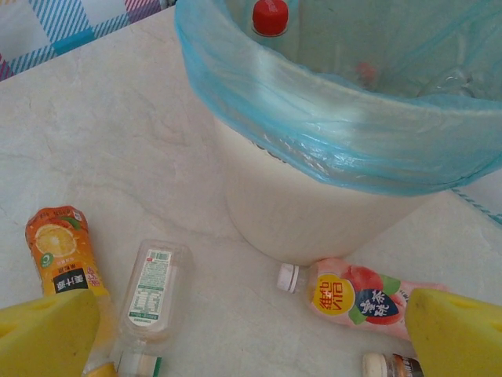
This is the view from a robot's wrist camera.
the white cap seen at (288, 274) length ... 0.029 m.
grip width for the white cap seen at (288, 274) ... 0.021 m.
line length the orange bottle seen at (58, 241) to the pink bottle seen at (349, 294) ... 0.318 m.
